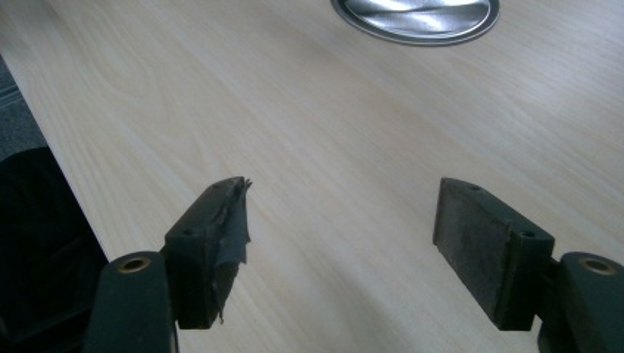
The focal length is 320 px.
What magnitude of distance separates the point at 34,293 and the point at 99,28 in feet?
0.711

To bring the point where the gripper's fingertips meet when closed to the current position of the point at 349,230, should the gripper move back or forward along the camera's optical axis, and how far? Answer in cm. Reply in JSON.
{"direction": "forward", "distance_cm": 5.9}

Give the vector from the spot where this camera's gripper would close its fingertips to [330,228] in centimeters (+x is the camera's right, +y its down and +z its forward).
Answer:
(0.2, 1.9, 6.0)

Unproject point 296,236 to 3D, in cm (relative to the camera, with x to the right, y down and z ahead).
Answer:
(-0.7, 3.1, 16.9)

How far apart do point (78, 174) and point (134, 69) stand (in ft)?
0.298

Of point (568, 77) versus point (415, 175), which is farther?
point (568, 77)

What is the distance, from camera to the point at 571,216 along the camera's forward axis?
17.7 centimetres

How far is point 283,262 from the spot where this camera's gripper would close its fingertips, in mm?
65

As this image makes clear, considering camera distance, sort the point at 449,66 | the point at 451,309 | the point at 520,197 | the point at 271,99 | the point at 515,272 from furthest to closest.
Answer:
1. the point at 449,66
2. the point at 271,99
3. the point at 520,197
4. the point at 451,309
5. the point at 515,272

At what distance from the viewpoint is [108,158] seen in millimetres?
193

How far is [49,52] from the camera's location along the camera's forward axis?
9.59 inches

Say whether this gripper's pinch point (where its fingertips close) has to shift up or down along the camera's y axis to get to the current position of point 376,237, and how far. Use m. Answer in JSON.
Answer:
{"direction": "down", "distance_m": 0.024}

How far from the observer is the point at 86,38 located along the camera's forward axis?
0.252m

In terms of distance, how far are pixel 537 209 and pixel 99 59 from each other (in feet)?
1.029

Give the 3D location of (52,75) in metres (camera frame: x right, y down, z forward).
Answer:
(-0.188, -0.074, 0.230)

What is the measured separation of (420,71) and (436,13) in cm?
6.9

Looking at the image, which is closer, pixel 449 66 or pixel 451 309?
pixel 451 309

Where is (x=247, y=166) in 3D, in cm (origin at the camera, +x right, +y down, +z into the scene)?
(-3.7, -0.6, 19.1)

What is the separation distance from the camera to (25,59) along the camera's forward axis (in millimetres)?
239

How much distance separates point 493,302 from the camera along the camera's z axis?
73 mm

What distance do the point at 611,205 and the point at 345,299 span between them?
0.538ft

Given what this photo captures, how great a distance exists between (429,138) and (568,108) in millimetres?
108

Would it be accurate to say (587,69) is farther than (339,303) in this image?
Yes

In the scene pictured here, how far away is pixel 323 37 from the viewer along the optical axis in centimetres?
25.6

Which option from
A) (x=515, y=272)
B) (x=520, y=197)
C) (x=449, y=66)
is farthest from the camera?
(x=449, y=66)

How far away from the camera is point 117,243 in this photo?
16.6 cm

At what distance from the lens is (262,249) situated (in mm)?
165
